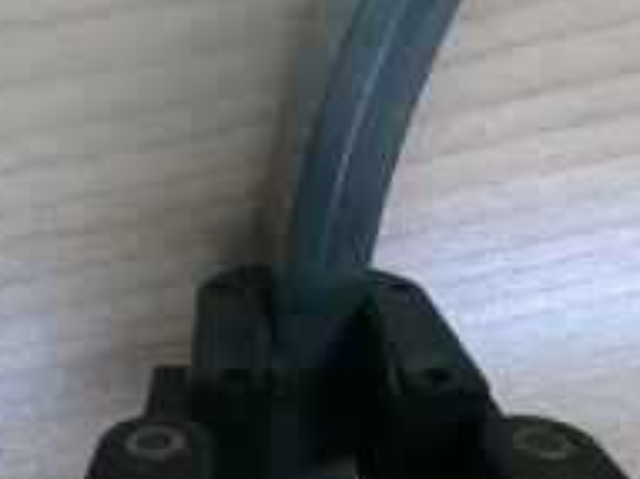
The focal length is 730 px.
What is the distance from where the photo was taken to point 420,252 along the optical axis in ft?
0.395

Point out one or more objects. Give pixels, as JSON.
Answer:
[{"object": "grey ring", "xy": [370, 102]}]

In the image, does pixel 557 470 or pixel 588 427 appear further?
pixel 588 427

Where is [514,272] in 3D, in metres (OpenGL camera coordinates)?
(0.031, -0.006, -0.125)

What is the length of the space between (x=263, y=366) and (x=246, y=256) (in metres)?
0.041

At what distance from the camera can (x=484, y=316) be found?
0.411 feet

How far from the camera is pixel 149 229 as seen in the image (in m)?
0.110

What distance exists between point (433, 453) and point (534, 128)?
0.063 metres

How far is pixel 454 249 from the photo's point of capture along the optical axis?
12.2 centimetres

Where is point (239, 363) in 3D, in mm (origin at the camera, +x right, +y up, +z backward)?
(-9, -13, -76)

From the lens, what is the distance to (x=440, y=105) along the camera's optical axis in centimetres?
11.6

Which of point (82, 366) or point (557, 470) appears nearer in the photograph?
point (557, 470)

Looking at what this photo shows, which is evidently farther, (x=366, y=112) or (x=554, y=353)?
(x=554, y=353)

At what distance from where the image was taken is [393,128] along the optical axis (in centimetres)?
8.6

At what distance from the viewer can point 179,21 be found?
10.5cm

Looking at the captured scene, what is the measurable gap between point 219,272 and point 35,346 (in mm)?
31

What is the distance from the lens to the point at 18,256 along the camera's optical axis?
106mm

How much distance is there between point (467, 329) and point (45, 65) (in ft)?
0.259
